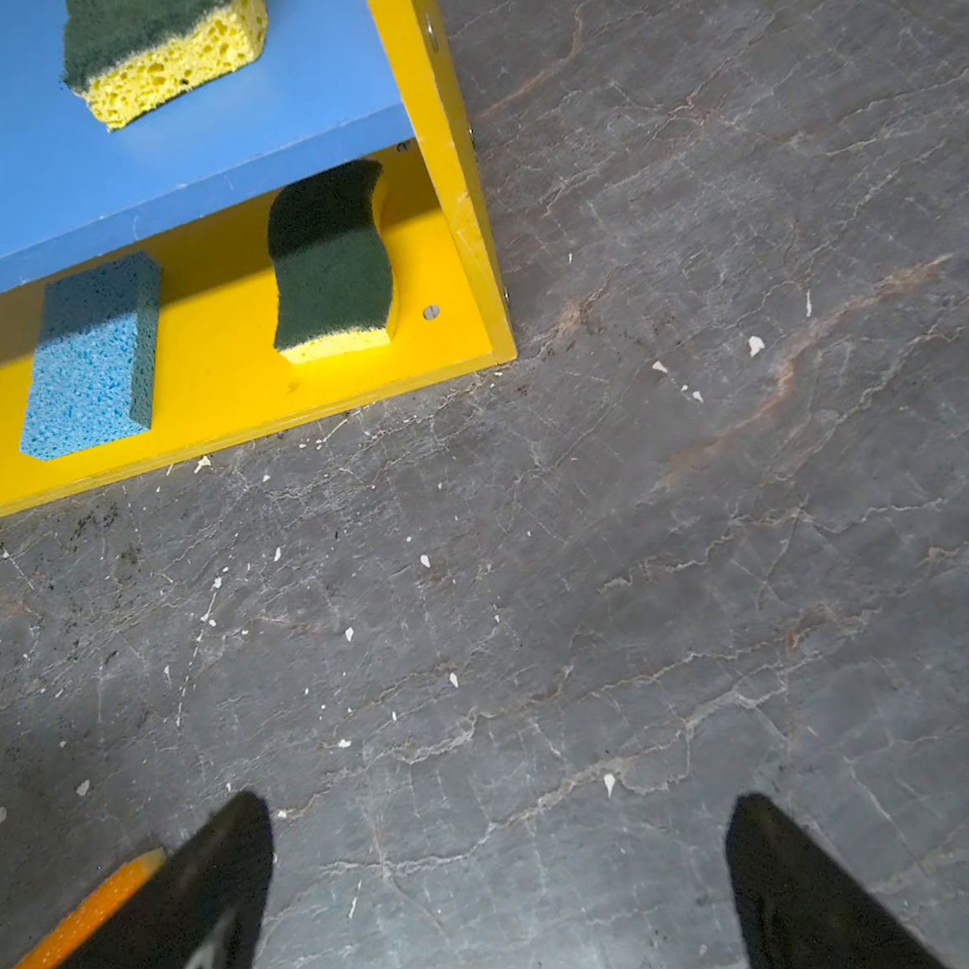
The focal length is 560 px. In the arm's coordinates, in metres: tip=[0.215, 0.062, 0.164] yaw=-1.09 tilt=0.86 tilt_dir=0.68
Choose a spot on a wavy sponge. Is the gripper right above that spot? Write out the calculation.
Wavy sponge: pixel (144, 49)
Going straight down, the gripper lands at: (574, 762)
Gap right in the image ≈ -0.121 m
Gap up in the image ≈ 0.215 m
Image right, in the arm's axes = (cos(yaw), sin(yaw)) = (cos(-1.09), sin(-1.09)) = (0.462, -0.887)
Image up, in the arm's axes = (-sin(yaw), cos(yaw)) = (0.887, 0.462)
Move = gap right × image right + gap up × image up = -0.121 × (0.462, -0.887) + 0.215 × (0.887, 0.462) = (0.135, 0.207) m
Target = tip + move = (0.215, 0.062) + (0.135, 0.207) = (0.350, 0.269) m
Length of the move = √(0.135² + 0.207²) = 0.247 m
Lined up (within 0.02 m)? 0.247 ≥ 0.02, so no
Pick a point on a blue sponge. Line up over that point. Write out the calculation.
Blue sponge: pixel (89, 405)
Going straight down, the gripper lands at: (574, 762)
Gap right in the image ≈ -0.274 m
Gap up in the image ≈ 0.180 m
Image right, in the arm's axes = (cos(yaw), sin(yaw)) = (cos(-1.09), sin(-1.09)) = (0.462, -0.887)
Image up, in the arm's axes = (-sin(yaw), cos(yaw)) = (0.887, 0.462)
Move = gap right × image right + gap up × image up = -0.274 × (0.462, -0.887) + 0.180 × (0.887, 0.462) = (0.033, 0.326) m
Target = tip + move = (0.215, 0.062) + (0.033, 0.326) = (0.248, 0.388) m
Length of the move = √(0.033² + 0.326²) = 0.328 m
Already lined up (within 0.02 m)? 0.328 ≥ 0.02, so no
